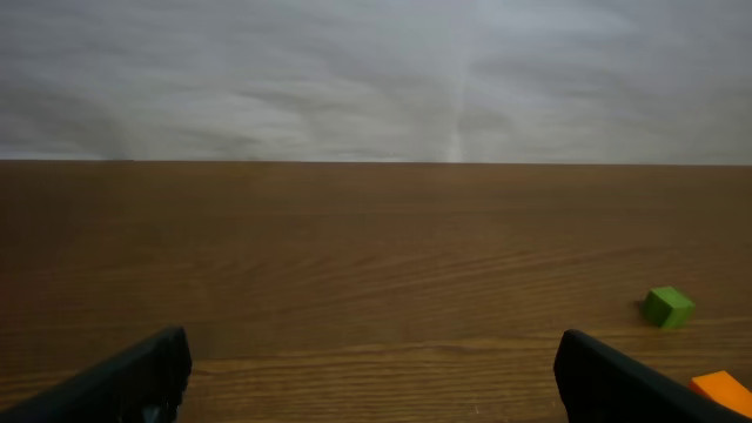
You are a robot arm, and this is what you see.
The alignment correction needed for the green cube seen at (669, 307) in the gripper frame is 27.1 cm right and 15.8 cm down.
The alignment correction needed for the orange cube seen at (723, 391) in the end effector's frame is 27.0 cm right and 17.9 cm down.
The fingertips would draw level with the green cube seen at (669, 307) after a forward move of 20.9 cm.
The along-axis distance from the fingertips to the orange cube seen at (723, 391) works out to 13.7 cm.
